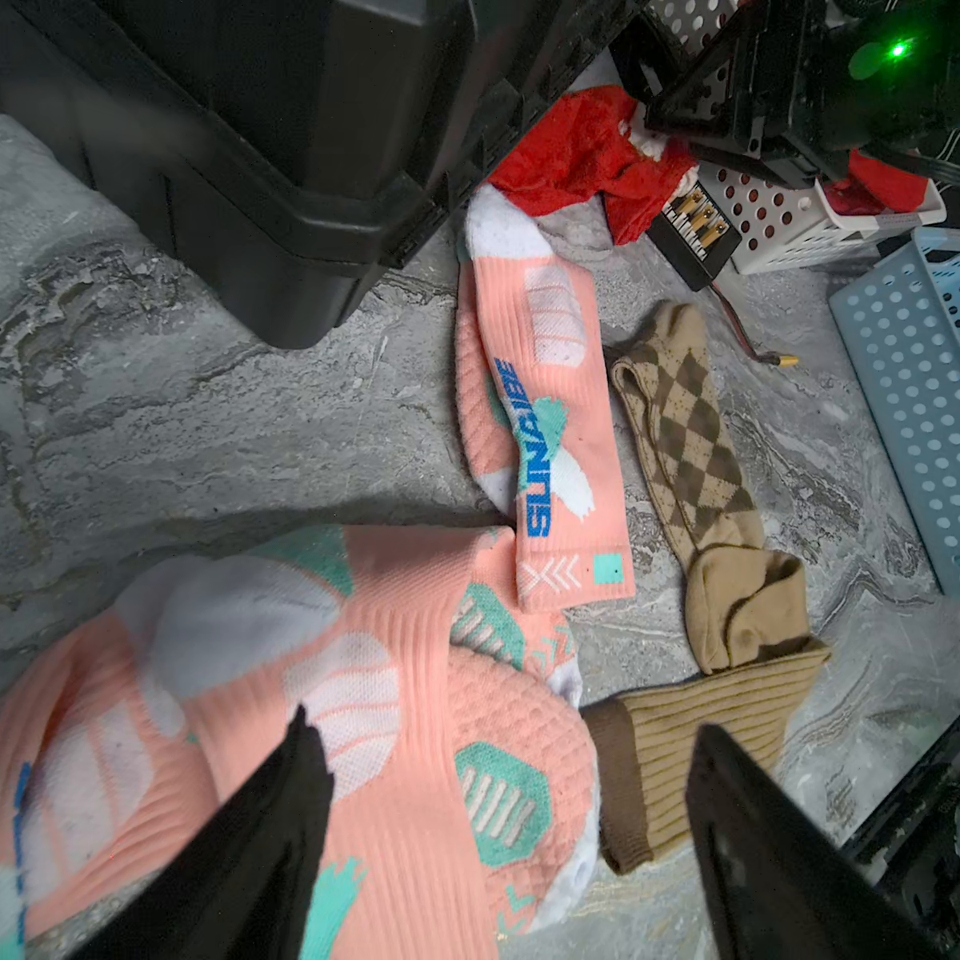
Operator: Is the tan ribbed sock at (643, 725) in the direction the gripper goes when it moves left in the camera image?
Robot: no
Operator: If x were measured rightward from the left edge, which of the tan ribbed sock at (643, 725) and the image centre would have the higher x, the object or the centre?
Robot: the object
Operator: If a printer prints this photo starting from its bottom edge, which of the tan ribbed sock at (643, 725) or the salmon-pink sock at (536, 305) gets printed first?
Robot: the tan ribbed sock
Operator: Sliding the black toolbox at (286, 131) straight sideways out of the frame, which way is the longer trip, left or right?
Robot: right
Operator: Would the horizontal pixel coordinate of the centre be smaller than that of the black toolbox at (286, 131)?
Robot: no
